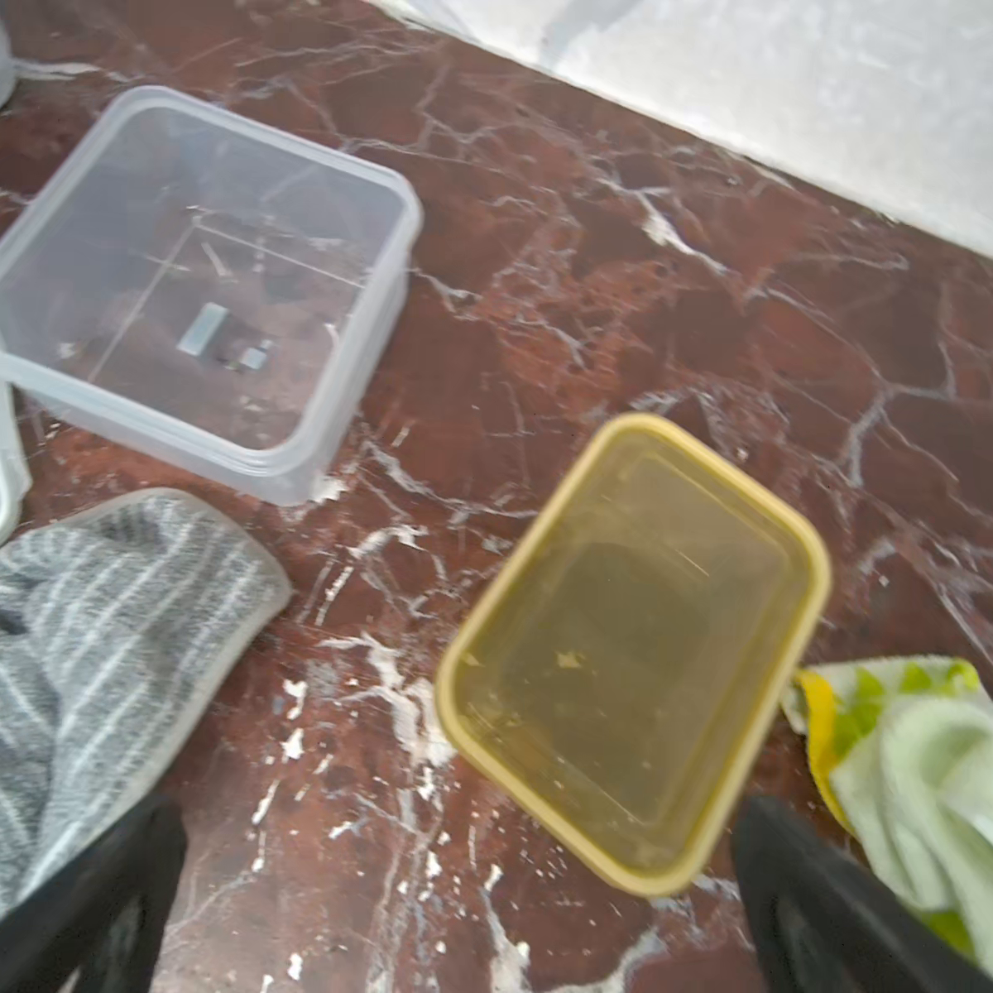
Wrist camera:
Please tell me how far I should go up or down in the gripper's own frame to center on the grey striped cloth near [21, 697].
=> down by 7.3 centimetres
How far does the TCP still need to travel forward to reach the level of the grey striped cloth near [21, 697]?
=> 9.8 centimetres
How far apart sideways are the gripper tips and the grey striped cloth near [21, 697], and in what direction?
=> left by 16.8 centimetres
